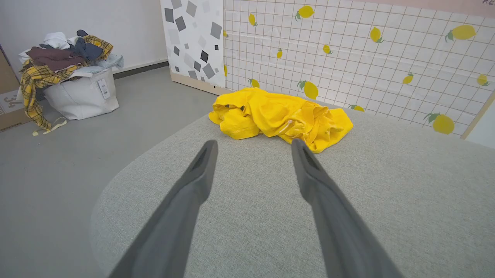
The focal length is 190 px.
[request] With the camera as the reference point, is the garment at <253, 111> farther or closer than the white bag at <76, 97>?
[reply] closer
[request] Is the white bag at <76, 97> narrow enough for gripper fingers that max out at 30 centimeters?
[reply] yes
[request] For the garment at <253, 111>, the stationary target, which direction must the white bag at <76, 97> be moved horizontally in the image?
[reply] right
